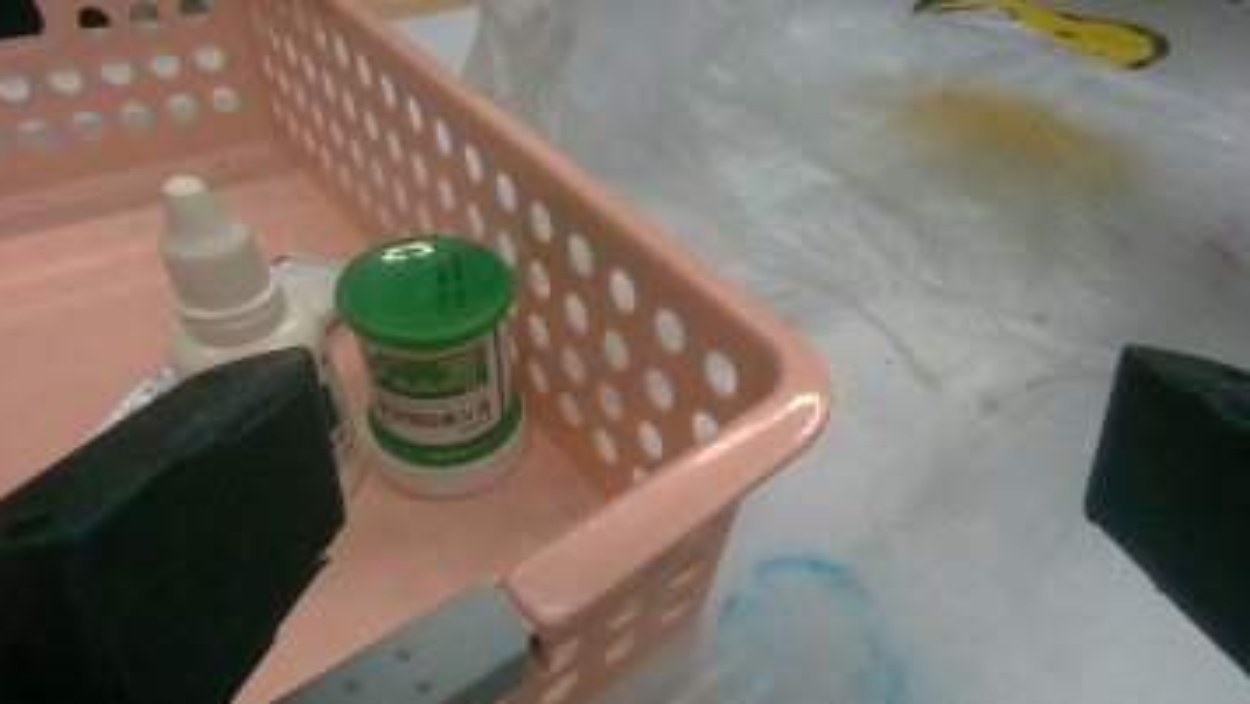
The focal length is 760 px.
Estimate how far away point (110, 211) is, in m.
0.27
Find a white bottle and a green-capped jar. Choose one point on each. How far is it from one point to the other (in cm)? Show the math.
White bottle: at (239, 320), depth ≈ 15.1 cm
Green-capped jar: at (425, 288), depth ≈ 17.2 cm
Difference in the image plane ≈ 3.2 cm
Depth difference = 17.2 - 15.1 = 2.1 cm
Straight-line distance = √(difference in the image plane² + depth difference²) = √(3.2² + 2.1²) = 3.8 cm
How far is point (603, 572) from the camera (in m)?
0.10
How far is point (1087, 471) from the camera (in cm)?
23.2
